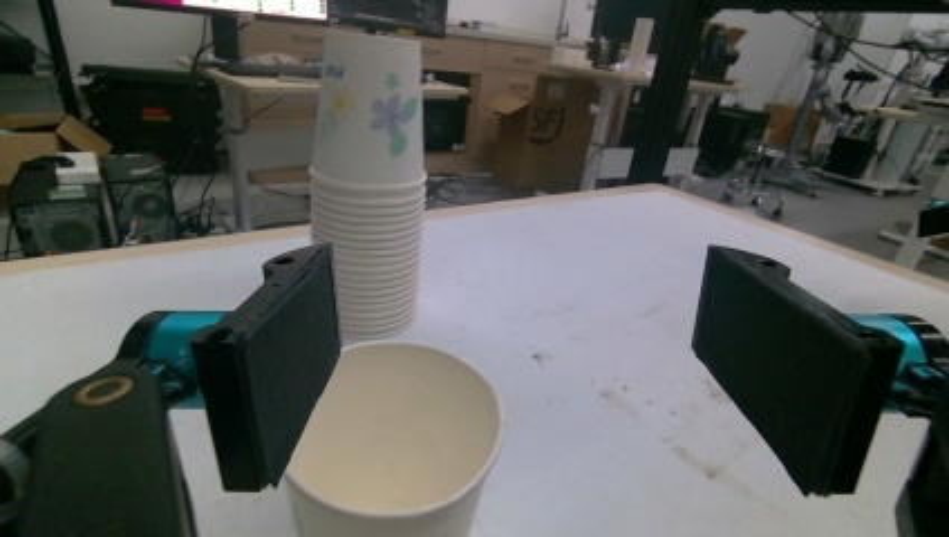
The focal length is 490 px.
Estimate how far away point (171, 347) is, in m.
0.076
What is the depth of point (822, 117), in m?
4.481
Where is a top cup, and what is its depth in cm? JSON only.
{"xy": [368, 146], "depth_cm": 26.8}
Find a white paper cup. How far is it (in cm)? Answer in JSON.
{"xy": [399, 441], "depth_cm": 18.8}
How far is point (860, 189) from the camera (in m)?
4.241
